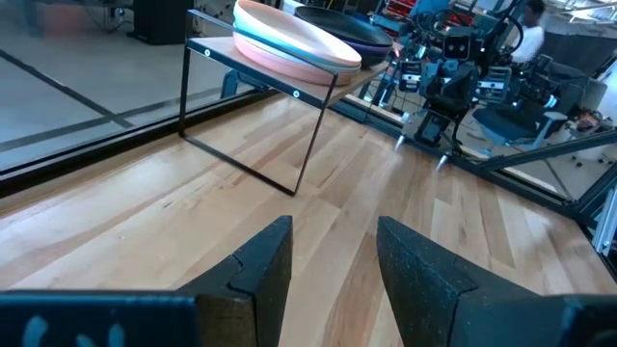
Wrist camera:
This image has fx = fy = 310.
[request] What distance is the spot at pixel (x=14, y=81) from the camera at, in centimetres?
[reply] Looks like 202.8 centimetres.
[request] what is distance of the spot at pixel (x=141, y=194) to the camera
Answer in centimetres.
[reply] It's roughly 35.7 centimetres from the lens.
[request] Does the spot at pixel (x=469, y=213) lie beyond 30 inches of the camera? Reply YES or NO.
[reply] NO.
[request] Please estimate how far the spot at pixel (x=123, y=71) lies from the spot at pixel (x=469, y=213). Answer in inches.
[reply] I'd say 115.8 inches.
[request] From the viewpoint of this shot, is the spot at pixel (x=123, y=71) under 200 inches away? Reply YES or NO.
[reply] YES.
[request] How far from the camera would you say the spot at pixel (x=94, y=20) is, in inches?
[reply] That's 130.2 inches.
